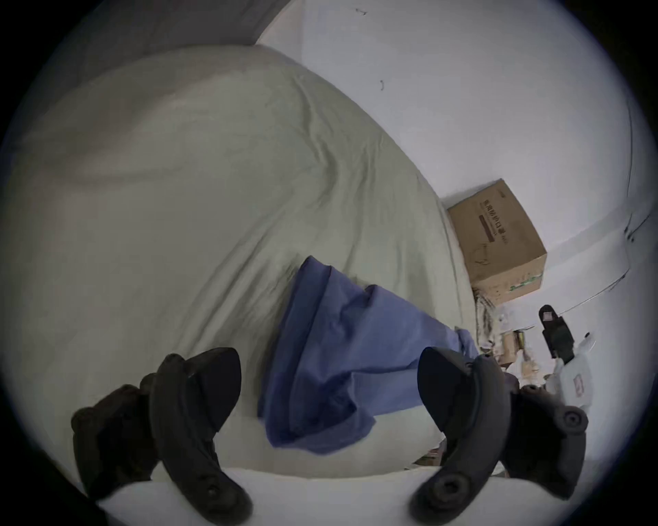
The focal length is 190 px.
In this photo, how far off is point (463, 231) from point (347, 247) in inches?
46.00

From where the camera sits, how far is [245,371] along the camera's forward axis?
0.362 feet

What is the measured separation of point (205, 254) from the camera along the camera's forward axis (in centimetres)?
12.3

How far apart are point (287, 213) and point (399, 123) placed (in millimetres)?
968

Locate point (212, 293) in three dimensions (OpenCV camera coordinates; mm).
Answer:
(-80, 21, 117)

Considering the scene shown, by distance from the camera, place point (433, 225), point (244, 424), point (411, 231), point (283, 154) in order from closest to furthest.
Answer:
point (244, 424) → point (283, 154) → point (411, 231) → point (433, 225)

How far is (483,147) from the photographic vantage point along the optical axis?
2.469ft

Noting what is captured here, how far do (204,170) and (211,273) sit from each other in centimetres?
10.0

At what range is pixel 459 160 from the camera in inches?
34.48

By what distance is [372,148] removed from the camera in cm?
48.1

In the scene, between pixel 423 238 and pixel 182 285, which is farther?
pixel 423 238

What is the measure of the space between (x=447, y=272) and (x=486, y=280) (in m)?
0.57

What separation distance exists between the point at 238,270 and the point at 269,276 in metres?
0.03

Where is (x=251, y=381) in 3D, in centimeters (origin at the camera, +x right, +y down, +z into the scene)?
(-5.3, 8.0, 11.0)

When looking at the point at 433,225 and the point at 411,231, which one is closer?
the point at 411,231

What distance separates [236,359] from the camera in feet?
0.28

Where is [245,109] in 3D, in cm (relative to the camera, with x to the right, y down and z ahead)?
(-12.1, -22.5, 20.6)

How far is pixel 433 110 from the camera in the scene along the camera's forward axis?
67.3cm

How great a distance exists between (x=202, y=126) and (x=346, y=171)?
233 millimetres

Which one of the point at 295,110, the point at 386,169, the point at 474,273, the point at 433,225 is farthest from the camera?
the point at 474,273

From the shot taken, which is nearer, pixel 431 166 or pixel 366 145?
pixel 366 145

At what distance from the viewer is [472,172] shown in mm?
918

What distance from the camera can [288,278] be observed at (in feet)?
0.53
